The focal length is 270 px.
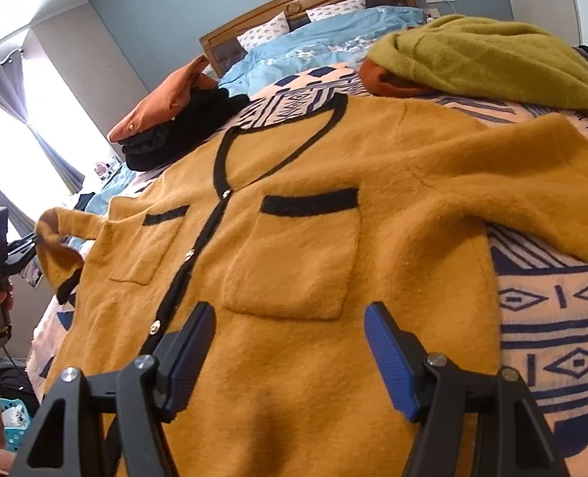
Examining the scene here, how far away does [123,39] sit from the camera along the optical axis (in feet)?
6.32

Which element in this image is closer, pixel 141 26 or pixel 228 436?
pixel 228 436

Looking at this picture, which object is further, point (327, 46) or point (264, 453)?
point (327, 46)

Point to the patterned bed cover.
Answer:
(567, 314)

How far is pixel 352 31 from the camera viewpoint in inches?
47.23

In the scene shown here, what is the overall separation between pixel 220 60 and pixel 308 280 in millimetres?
2533

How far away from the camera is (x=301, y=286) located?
0.16m

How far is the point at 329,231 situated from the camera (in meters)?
0.18

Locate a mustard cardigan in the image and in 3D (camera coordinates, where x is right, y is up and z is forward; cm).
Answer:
[299,247], at (0.4, -0.6, 18.2)

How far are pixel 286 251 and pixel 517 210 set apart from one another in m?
0.16

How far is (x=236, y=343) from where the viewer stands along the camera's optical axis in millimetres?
152

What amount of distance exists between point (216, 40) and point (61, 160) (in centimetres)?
182.6

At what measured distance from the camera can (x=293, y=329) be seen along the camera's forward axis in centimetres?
14.6

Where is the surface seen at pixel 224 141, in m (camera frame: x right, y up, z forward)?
(-0.106, 0.149, 0.392)

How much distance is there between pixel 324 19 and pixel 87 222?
175.8cm

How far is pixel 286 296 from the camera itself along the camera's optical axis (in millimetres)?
157

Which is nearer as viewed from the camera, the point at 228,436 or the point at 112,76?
the point at 228,436

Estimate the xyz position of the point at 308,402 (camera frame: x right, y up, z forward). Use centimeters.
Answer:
(0.7, -7.8, 11.3)

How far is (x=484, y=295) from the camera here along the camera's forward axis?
114mm

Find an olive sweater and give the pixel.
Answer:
(499, 61)
